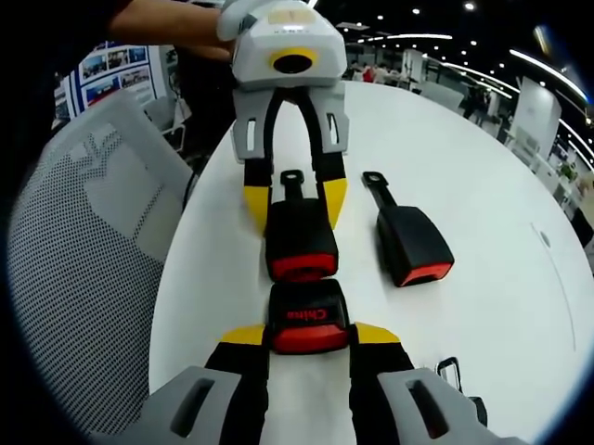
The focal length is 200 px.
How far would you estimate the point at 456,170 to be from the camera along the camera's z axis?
27.6cm

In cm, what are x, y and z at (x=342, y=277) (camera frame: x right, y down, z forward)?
(3.2, 3.8, 15.3)

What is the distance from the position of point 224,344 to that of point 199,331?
7.0 centimetres

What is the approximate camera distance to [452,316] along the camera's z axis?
0.120 m

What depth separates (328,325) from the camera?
99 millimetres

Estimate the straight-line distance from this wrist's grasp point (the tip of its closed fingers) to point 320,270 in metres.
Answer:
0.036

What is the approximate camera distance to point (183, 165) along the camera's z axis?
0.773 feet

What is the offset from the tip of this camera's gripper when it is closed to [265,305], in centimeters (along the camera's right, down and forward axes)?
(-3.2, -0.5, 1.4)

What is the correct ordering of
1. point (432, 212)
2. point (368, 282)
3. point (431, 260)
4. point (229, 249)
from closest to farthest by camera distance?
point (431, 260) → point (368, 282) → point (229, 249) → point (432, 212)

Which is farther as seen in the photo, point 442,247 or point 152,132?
point 152,132

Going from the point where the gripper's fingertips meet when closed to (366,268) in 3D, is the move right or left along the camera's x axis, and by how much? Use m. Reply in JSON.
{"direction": "right", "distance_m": 0.049}

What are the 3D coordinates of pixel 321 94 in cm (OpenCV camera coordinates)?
(1.6, -11.6, 13.8)

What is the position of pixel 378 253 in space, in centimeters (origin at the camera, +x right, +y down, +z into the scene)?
(6.7, 2.1, 16.6)

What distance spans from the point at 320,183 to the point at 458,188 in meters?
0.243

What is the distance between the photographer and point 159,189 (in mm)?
204

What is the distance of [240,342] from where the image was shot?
7.8 cm

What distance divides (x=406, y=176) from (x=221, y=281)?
266 millimetres

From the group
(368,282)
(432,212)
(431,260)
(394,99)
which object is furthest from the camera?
(394,99)

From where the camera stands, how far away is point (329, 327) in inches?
3.87

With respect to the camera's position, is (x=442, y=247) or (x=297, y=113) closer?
(x=442, y=247)

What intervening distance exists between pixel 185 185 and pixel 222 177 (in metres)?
0.057

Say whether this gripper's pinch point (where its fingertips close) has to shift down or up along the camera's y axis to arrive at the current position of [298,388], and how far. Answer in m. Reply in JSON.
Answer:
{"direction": "down", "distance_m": 0.042}

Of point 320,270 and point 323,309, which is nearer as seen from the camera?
point 323,309

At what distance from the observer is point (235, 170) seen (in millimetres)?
266

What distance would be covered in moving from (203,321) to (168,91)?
8.321 feet

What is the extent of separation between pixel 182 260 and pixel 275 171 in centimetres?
16.4

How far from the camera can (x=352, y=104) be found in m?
0.541
